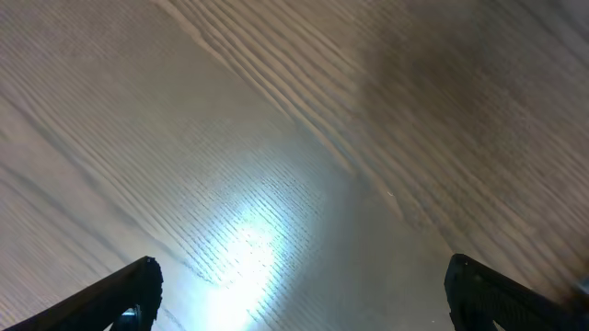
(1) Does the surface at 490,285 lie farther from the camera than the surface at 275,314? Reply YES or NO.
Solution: NO.
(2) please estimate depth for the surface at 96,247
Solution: Approx. 33.0 centimetres.
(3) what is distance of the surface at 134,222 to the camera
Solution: Approx. 32.0 centimetres.
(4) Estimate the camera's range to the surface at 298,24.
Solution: Approx. 27.9 centimetres.
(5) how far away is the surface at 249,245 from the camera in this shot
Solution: Approx. 30.4 centimetres.
